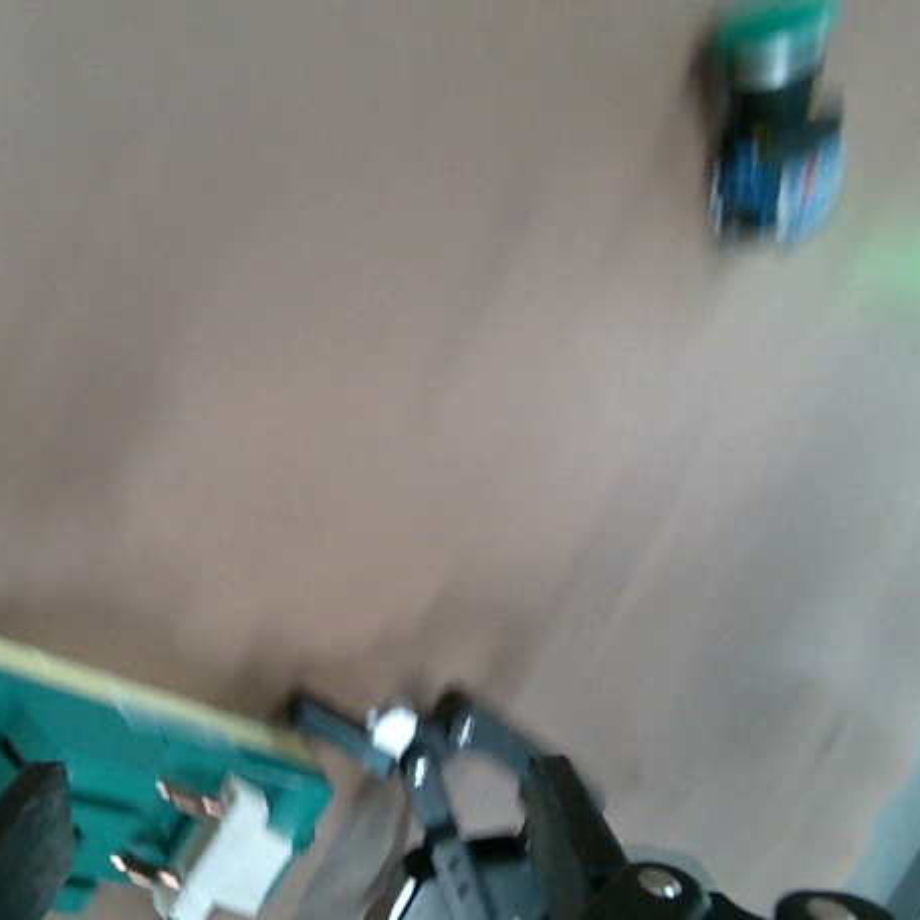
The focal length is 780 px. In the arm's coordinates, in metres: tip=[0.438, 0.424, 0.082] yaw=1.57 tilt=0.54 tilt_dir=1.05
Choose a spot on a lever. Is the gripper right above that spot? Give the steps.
Lever: at (233, 864)
Spot straight below the gripper: (181, 599)
Offset right in the image ~ -0.004 m
Offset up in the image ~ -0.066 m
Image right, in the arm's axes = (cos(yaw), sin(yaw)) = (cos(1.57), sin(1.57)) = (0.001, 1.000)
Image up, in the arm's axes = (-sin(yaw), cos(yaw)) = (-1.000, 0.001)
Move = offset right * image right + offset up * image up = -0.004 * (0.001, 1.000) + (-0.066) * (-1.000, 0.001) = (0.066, -0.004) m
Goal = tip + move = (0.438, 0.424) + (0.066, -0.004) = (0.504, 0.420) m
Length of the move = sqrt(0.066**2 + (-0.004)**2) = 0.066 m
Lined up (within 0.02 m)? 0.066 >= 0.02, so no
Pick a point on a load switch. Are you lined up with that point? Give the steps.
Load switch: at (156, 751)
Spot straight below the gripper: (181, 599)
Offset right in the image ~ -0.019 m
Offset up in the image ~ -0.027 m
Image right, in the arm's axes = (cos(yaw), sin(yaw)) = (cos(1.57), sin(1.57)) = (0.001, 1.000)
Image up, in the arm's axes = (-sin(yaw), cos(yaw)) = (-1.000, 0.001)
Move = offset right * image right + offset up * image up = -0.019 * (0.001, 1.000) + (-0.027) * (-1.000, 0.001) = (0.027, -0.019) m
Goal = tip + move = (0.438, 0.424) + (0.027, -0.019) = (0.465, 0.405) m
Length of the move = sqrt(0.027**2 + (-0.019)**2) = 0.033 m
Lined up (within 0.02 m)? 0.033 >= 0.02, so no
